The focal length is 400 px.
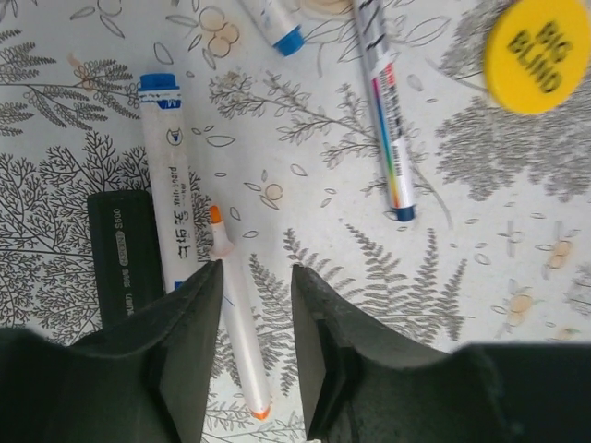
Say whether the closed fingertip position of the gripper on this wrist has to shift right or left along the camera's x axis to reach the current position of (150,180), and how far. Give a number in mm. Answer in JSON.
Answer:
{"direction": "left", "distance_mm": 40}

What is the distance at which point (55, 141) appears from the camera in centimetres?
14.5

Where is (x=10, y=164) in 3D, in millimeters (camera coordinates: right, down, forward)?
(-110, -22, 143)

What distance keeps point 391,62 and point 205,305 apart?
0.388ft

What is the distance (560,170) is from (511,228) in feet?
0.120

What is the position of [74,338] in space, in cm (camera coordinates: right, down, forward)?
(-10.0, 5.3, 17.0)

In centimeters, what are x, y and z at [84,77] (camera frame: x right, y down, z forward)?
(-7.9, -5.4, 14.2)

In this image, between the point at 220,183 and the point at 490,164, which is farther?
the point at 490,164

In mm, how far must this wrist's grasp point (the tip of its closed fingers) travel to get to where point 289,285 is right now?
45

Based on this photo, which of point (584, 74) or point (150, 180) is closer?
point (150, 180)

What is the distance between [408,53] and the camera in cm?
17.1

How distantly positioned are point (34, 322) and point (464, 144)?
21.0cm

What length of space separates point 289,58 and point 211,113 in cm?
3.8

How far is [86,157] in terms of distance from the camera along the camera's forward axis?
0.491 ft

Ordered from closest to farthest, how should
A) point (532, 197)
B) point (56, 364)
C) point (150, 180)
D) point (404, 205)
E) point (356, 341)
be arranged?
point (56, 364), point (356, 341), point (150, 180), point (404, 205), point (532, 197)

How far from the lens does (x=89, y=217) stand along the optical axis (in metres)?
0.149

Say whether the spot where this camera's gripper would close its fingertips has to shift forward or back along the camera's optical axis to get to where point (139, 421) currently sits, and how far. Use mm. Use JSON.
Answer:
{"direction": "back", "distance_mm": 91}

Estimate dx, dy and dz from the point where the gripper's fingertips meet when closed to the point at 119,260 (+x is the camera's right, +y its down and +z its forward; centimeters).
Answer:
(-5.4, -0.5, 0.3)

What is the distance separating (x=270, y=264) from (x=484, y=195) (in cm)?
11.0

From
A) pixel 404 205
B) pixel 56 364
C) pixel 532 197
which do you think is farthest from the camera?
pixel 532 197

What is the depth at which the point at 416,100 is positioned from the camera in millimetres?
178

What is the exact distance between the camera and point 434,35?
6.77 inches

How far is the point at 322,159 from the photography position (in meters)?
0.175

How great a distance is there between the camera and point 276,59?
0.158m

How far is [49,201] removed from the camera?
0.151 metres

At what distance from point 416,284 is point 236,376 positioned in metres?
0.102
